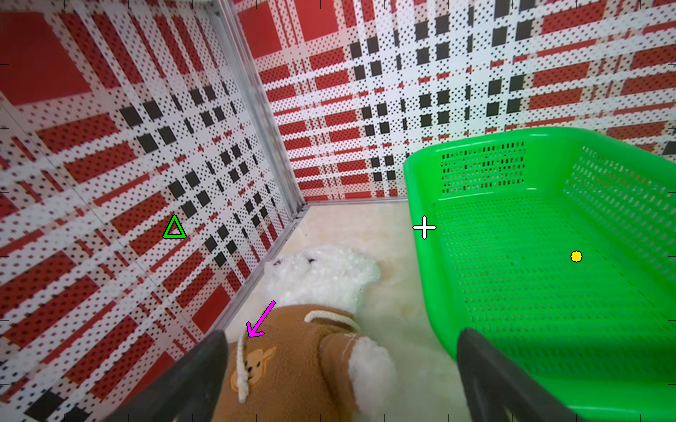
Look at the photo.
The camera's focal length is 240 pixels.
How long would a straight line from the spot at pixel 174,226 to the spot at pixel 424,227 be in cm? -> roughly 35.4 cm
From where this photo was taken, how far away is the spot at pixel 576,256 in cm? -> roughly 29.3 cm
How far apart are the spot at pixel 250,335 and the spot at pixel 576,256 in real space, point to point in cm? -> roughly 38.6 cm
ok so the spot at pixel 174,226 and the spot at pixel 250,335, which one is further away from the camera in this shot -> the spot at pixel 174,226
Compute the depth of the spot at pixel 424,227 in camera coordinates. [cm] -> roughly 26.1 cm
